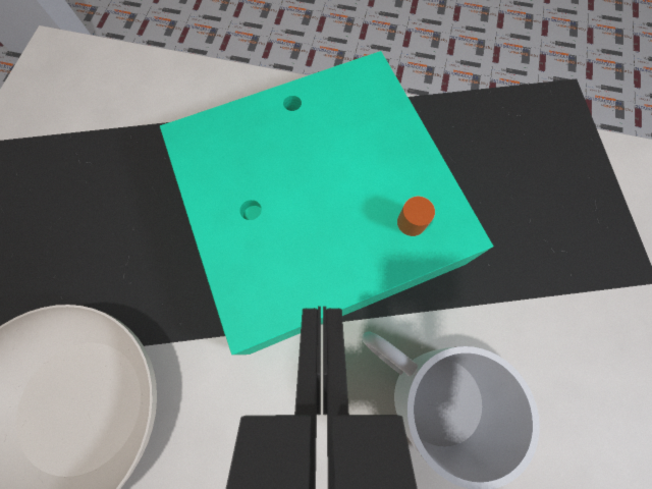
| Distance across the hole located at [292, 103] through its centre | 0.017 m |
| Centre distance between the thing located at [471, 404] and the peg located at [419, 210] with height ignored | 0.140 m |
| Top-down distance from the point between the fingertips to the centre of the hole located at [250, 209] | 0.119 m |
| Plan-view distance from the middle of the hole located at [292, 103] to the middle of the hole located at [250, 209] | 0.107 m |
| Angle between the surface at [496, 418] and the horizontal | 86 deg |
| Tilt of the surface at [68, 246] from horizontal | 0 deg |
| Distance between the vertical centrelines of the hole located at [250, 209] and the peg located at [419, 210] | 0.130 m |
